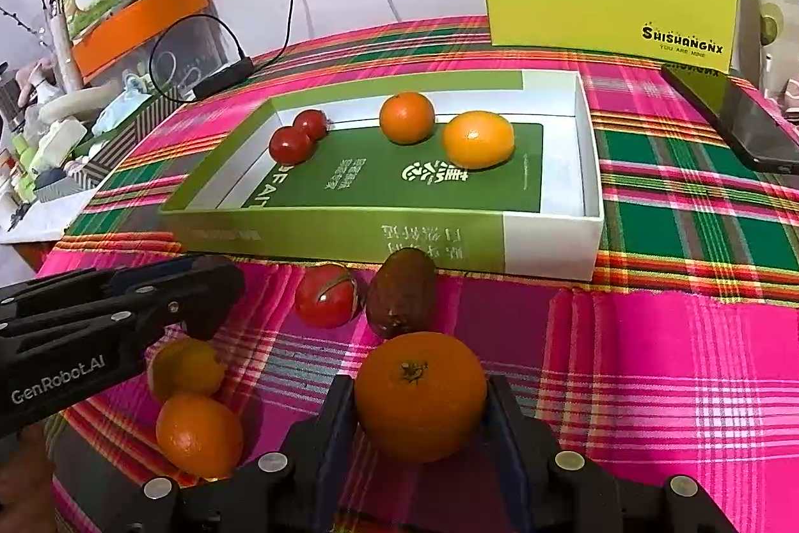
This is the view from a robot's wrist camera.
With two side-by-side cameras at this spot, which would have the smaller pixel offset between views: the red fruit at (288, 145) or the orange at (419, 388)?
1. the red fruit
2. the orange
1
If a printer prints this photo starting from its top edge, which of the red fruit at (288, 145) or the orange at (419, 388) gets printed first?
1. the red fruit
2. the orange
1
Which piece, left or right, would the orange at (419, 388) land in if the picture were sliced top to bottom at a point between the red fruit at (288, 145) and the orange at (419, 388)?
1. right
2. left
1
